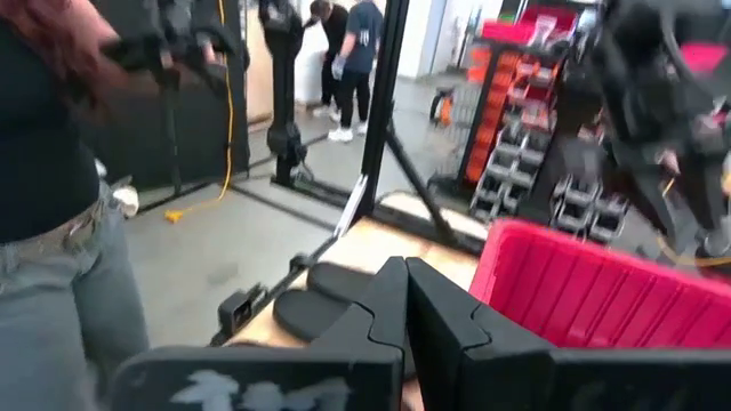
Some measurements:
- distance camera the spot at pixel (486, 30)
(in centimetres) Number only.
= 229.6
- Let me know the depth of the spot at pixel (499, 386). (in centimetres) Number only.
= 4.7
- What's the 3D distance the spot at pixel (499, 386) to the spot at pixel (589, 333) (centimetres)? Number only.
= 63.6
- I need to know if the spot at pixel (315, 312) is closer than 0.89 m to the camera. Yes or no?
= Yes.
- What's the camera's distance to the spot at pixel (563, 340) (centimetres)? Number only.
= 58.5
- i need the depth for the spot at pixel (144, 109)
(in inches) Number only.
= 82.0
